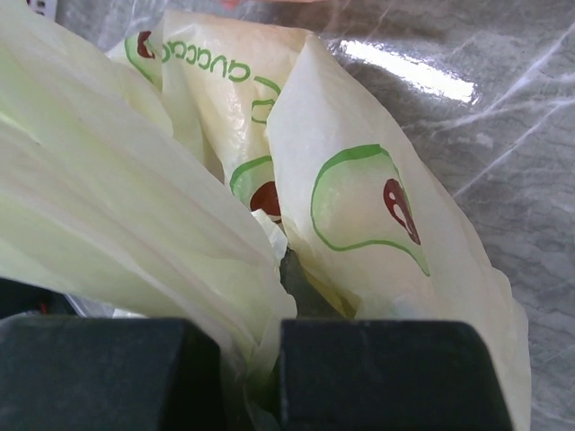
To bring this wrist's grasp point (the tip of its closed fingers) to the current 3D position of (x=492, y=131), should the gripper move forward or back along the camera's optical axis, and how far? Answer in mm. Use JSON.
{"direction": "forward", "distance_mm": 23}

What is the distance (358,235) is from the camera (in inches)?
4.28

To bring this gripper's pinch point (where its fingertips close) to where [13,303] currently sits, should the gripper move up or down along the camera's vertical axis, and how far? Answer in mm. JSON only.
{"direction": "down", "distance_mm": 107}

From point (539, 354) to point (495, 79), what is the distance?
0.455 feet

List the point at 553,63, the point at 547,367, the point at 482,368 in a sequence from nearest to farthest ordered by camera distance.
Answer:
the point at 482,368
the point at 553,63
the point at 547,367

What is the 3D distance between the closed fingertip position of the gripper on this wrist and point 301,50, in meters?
0.088

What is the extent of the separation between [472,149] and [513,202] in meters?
0.033

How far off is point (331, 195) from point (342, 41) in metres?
0.136

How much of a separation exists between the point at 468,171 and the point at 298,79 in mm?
103

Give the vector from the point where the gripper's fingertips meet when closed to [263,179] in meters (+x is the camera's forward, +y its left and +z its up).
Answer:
(0.010, 0.008, 0.034)

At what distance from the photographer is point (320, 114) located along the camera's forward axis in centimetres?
12.6

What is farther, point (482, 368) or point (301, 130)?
point (301, 130)

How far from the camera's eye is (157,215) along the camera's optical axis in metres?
0.075

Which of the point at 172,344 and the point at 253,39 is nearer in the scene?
the point at 172,344

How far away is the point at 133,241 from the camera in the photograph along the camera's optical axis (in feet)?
0.227

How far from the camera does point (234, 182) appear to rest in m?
0.165

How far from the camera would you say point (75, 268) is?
0.062m

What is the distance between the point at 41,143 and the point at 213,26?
129mm

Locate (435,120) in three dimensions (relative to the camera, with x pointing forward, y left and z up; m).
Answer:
(0.186, -0.075, 0.049)

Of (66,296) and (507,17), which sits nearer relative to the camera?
(507,17)

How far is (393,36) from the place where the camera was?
0.191 meters

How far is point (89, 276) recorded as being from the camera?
64mm

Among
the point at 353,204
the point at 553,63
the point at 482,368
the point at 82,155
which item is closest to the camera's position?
the point at 482,368

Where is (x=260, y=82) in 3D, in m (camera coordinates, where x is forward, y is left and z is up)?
(0.152, 0.015, 0.057)

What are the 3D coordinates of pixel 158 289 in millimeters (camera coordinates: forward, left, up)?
(69, 27, -15)

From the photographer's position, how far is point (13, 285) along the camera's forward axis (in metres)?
0.493

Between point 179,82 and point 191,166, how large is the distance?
11.1 centimetres
